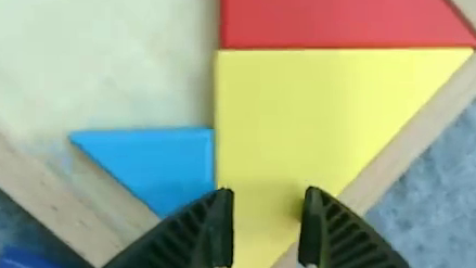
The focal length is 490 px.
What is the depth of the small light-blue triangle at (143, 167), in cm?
12.8
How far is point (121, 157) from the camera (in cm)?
12.2
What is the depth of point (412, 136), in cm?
13.1
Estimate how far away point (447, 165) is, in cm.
14.2
